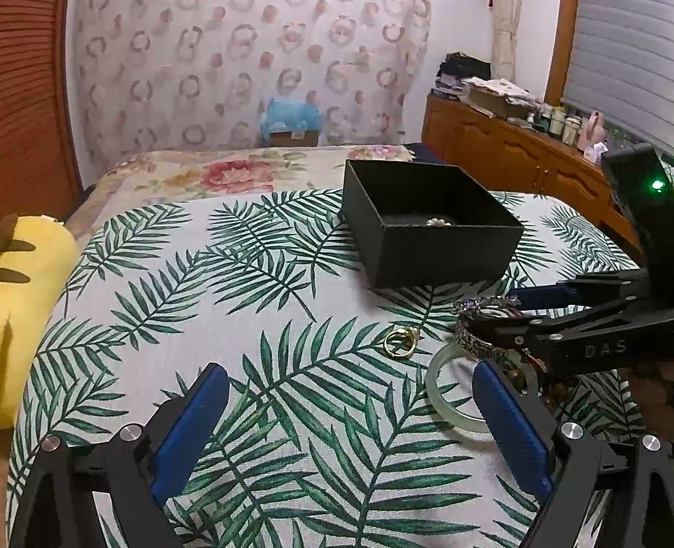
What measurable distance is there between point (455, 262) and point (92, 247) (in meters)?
0.348

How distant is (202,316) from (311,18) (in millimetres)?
2076

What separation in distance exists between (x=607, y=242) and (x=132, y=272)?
597 mm

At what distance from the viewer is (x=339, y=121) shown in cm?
199.9

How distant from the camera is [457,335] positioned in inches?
8.05

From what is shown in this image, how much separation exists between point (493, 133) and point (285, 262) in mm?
1752

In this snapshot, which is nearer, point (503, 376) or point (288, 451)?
point (503, 376)

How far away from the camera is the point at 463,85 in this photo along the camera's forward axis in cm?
173.0

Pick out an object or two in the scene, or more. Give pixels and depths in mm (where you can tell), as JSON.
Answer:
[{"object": "floral cover", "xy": [226, 170], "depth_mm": 1123}, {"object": "wooden sideboard", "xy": [525, 165], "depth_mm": 1370}, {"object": "pale green bangle", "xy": [449, 393]}, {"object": "gold ring", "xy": [401, 341]}, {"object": "black open box", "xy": [431, 239], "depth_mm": 223}]

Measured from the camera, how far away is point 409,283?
0.249 metres

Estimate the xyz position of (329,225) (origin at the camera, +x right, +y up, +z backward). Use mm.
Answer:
(-8, 47, -313)

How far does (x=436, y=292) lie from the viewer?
0.821 ft

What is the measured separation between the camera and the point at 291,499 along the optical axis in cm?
12.6

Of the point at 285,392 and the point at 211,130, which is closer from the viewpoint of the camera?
the point at 285,392

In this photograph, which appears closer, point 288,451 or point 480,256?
point 288,451

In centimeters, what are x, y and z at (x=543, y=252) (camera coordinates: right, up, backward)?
(23.4, 2.5, -31.4)

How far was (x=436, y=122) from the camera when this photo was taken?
2.028m

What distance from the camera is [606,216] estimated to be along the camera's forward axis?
981 mm
